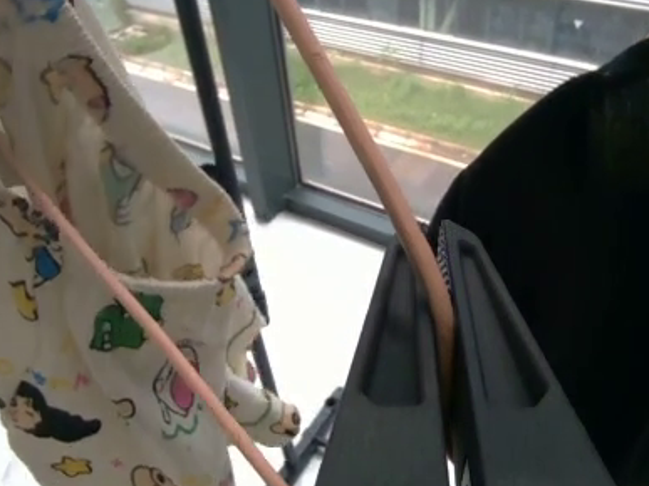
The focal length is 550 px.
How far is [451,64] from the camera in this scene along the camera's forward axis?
3.929 feet

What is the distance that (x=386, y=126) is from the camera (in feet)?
4.62

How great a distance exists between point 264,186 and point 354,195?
0.27 meters

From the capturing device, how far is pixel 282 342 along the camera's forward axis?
1380mm

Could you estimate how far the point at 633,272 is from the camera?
403mm

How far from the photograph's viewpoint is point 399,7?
1.19 meters

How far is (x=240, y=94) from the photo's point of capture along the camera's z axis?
1.43 meters

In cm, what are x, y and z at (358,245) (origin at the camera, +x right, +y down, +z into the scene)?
(10.4, 0.8, 162.1)

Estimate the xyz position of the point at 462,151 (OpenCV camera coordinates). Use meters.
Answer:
(0.341, -0.225, 1.313)

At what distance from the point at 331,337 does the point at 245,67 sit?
27.75 inches

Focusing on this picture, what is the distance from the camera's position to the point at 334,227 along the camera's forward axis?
1.68 meters

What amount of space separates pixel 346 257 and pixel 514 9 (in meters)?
0.81

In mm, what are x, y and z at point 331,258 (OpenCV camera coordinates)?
(24, 47, 1592)

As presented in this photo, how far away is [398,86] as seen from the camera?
131.5cm

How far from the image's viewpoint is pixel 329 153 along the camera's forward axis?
1586mm

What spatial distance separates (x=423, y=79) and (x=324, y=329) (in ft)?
2.17

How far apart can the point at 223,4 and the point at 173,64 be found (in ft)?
1.63

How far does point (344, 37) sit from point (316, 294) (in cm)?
66.4
